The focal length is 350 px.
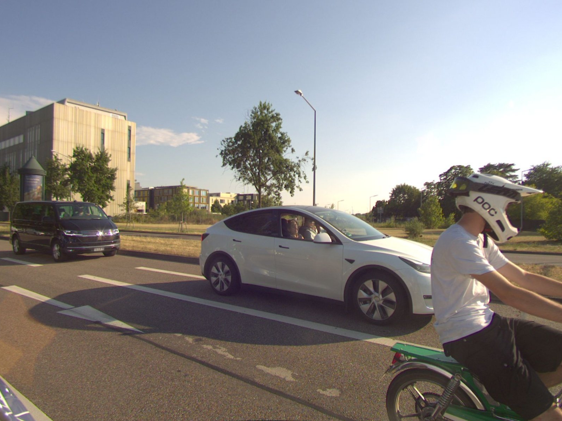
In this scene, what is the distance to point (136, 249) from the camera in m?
13.2

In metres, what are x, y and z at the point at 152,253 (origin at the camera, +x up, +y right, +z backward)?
(-1.43, -4.31, -11.70)

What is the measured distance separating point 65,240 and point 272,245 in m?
8.28

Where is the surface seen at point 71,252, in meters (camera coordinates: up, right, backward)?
(-1.27, -6.51, -10.69)

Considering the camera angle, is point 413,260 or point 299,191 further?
point 299,191

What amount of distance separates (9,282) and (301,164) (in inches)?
902

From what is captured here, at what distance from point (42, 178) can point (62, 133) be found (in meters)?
55.2

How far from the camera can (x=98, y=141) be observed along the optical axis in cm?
7626

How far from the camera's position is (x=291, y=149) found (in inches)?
1158

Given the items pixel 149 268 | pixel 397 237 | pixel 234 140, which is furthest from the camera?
pixel 234 140

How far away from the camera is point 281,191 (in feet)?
102

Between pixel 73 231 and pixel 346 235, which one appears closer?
pixel 346 235

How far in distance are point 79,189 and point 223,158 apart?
2494 centimetres

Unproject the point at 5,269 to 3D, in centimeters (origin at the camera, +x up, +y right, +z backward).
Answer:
(-158, -753, -939)

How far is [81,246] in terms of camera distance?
10899mm

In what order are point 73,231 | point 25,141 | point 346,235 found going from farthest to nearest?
point 25,141, point 73,231, point 346,235

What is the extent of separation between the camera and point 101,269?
30.8ft

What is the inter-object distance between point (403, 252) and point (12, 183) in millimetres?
79362

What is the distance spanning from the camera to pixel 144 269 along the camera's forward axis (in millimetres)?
9486

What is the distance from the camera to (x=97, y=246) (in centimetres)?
1115

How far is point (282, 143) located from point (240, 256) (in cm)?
2390

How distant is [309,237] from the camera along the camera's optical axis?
6.39m

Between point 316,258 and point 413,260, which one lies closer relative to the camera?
point 413,260
